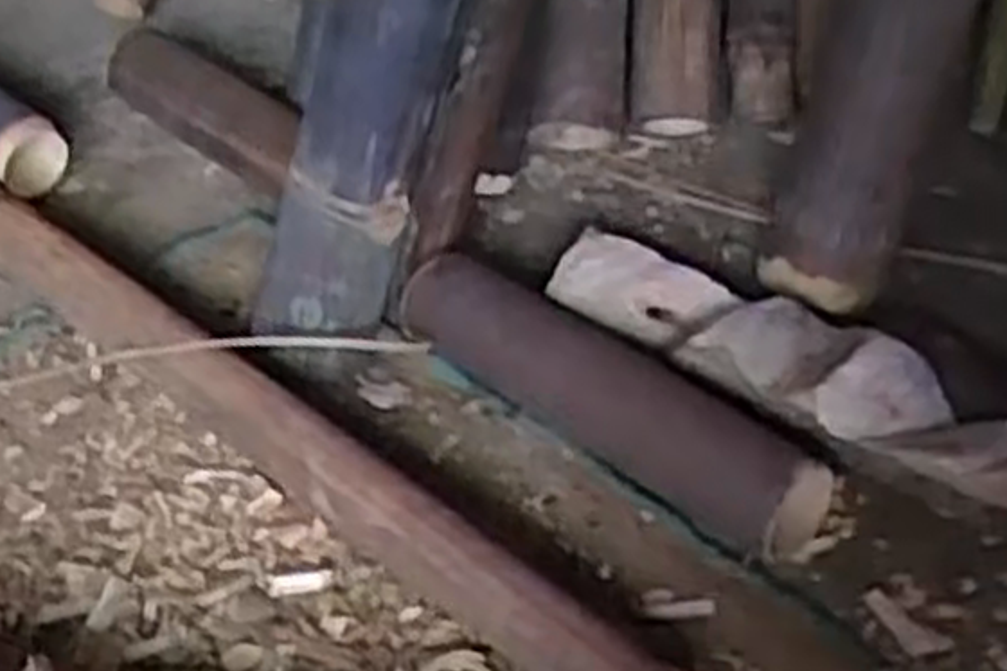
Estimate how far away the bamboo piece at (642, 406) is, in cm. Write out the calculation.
Opposite edges: (415, 273), (816, 530)
Real size ≈ 25.2 cm
Apparent size = sqrt((816 - 415)^2 + (530 - 273)^2) = 476 px
Focal length ≈ 1440 px
Depth = focal length * real size / apparent size = 1440 * 25.2 / 476 = 76.2 cm
